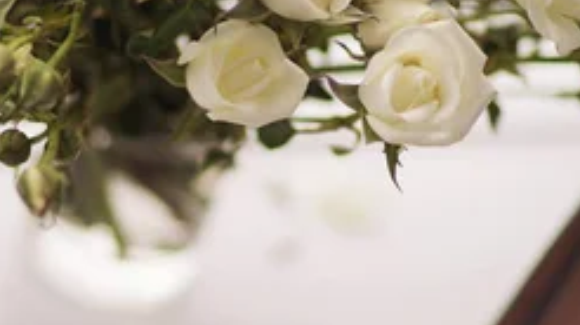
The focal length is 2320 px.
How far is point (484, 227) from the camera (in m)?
1.406
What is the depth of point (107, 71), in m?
1.108
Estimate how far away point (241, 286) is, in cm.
130.6
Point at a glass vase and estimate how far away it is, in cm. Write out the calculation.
Pixel: (128, 224)
Endpoints: (78, 302), (182, 144)
Span in pixels = √((182 - 78)² + (302 - 144)²) = 189 px
Actual span ≈ 10.0 cm
Distance = focal length · actual span / span in pixels = 2320 · 10.0 / 189 = 122.8 cm
